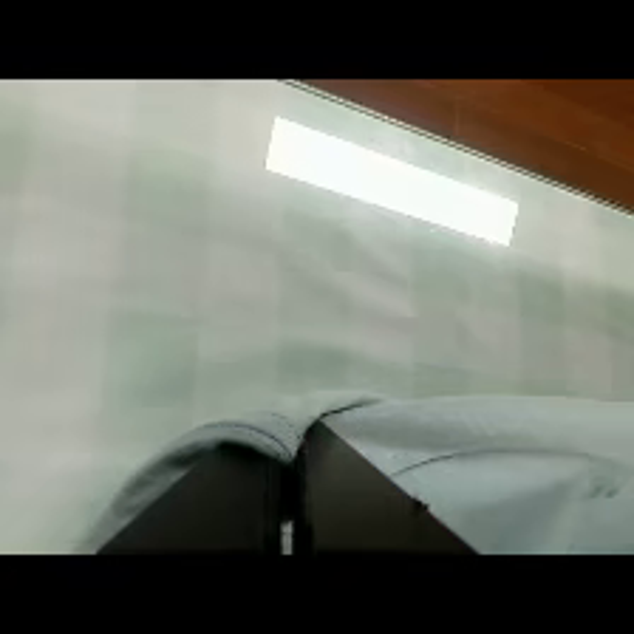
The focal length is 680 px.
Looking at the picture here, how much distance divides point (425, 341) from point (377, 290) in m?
0.04

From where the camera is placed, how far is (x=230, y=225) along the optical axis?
1.016 ft

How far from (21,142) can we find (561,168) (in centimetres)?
33.1

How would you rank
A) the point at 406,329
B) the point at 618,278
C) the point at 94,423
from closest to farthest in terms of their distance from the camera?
1. the point at 94,423
2. the point at 406,329
3. the point at 618,278

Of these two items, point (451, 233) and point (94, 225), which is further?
point (451, 233)

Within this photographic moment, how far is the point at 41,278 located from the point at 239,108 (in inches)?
5.09

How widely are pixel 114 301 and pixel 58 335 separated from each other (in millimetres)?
27

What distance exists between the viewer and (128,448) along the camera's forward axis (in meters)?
0.26

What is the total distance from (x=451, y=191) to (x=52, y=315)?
0.23m

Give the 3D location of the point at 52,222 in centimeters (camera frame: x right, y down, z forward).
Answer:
(-9.7, -4.2, 27.0)

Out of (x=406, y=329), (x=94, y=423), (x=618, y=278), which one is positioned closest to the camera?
(x=94, y=423)

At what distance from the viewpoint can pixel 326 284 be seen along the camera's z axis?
0.33m

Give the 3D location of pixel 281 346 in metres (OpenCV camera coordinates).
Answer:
(-0.006, 0.009, 0.308)

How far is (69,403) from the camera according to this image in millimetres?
258

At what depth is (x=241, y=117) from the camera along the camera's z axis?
0.33 metres

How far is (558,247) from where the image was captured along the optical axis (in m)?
0.42

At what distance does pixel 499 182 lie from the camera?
0.41 meters

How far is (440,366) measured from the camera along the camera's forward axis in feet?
1.15

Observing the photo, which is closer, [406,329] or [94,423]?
[94,423]

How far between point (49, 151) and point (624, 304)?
35.9cm

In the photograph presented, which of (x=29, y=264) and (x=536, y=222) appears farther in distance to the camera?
(x=536, y=222)

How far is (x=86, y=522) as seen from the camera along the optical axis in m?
0.25

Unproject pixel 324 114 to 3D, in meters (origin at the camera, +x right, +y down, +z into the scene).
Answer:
(0.015, -0.111, 0.353)
